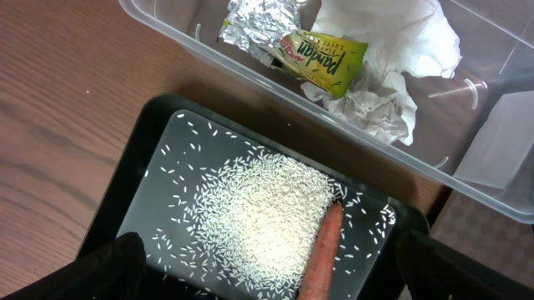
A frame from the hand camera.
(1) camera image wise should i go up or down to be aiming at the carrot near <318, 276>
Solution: Down, as the camera sees it.
